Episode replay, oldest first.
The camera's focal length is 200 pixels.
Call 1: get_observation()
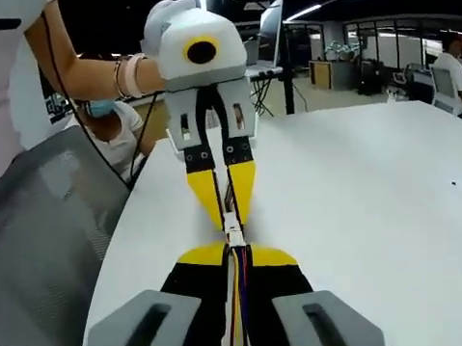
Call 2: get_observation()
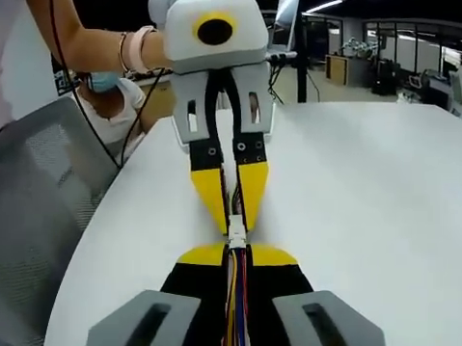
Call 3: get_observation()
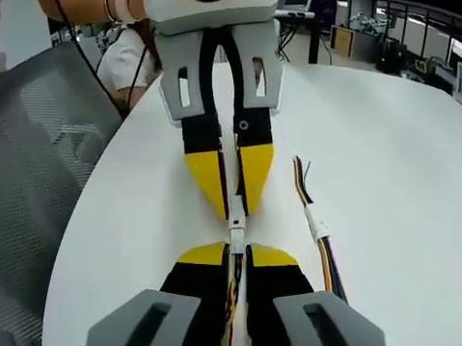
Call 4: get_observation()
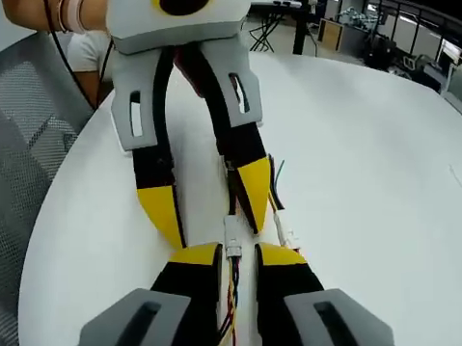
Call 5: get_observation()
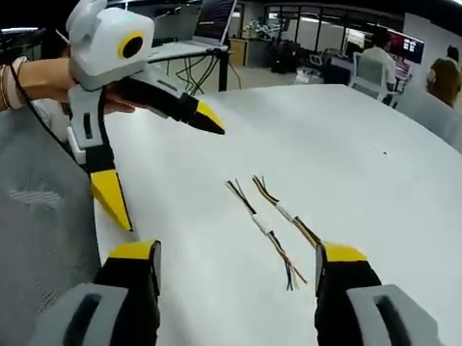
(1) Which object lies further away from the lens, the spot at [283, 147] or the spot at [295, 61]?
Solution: Comparing the spot at [283, 147] with the spot at [295, 61], the object at greater depth is the spot at [295, 61].
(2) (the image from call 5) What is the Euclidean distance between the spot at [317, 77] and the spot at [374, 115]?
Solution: The 3D distance between the spot at [317, 77] and the spot at [374, 115] comes to 414 centimetres.
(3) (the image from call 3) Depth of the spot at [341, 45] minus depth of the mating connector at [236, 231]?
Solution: From the viewpoint, the spot at [341, 45] is farther than the mating connector at [236, 231] by approximately 344 centimetres.
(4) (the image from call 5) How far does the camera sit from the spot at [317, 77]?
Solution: The distance from the camera to the spot at [317, 77] is 400 centimetres.
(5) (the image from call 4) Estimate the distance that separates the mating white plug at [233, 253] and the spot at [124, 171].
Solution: The direct distance between the mating white plug at [233, 253] and the spot at [124, 171] works out to 13 centimetres.
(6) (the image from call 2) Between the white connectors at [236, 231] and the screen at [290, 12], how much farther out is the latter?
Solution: The screen at [290, 12] is farther from the camera than the white connectors at [236, 231] by 32 centimetres.
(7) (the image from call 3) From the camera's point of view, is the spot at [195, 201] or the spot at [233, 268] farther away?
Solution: Comparing how far the spot at [233, 268] and the spot at [195, 201] are from the camera, the farther is the spot at [195, 201].
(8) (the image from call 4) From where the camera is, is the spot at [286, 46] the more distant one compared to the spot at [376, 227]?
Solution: Yep.
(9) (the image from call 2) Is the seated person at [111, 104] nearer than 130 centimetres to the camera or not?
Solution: Yep.
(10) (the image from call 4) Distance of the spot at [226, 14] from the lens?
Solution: The camera is separated from the spot at [226, 14] by 8 centimetres.
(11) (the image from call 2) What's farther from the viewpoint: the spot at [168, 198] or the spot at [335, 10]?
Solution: Of the pair the spot at [168, 198] and the spot at [335, 10], the one farther out is the spot at [335, 10].
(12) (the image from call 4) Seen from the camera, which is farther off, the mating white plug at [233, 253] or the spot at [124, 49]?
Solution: Between the mating white plug at [233, 253] and the spot at [124, 49], the object deeper in the scene is the mating white plug at [233, 253].
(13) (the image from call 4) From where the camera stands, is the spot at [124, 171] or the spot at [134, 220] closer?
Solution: Comparing how far the spot at [124, 171] and the spot at [134, 220] are from the camera, the nearer is the spot at [134, 220].
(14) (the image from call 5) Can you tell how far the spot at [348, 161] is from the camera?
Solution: The range from the camera to the spot at [348, 161] is 37 centimetres.
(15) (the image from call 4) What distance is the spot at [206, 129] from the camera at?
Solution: The photo places the spot at [206, 129] at a depth of 23 centimetres.
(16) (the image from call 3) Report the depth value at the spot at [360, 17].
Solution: The depth at the spot at [360, 17] is 318 centimetres.
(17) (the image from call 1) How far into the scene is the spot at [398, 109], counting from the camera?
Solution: The depth at the spot at [398, 109] is 56 centimetres.
